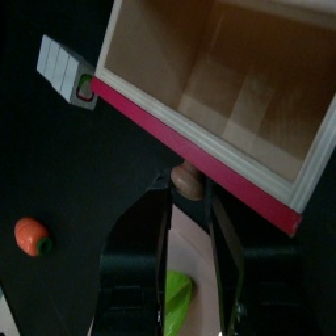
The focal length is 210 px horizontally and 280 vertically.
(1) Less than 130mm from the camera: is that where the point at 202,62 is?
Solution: nope
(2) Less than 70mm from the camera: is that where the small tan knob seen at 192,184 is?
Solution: nope
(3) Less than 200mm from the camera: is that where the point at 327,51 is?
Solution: yep
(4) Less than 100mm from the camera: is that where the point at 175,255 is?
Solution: nope
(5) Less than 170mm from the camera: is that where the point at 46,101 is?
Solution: nope
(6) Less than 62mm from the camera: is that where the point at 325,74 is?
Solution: nope
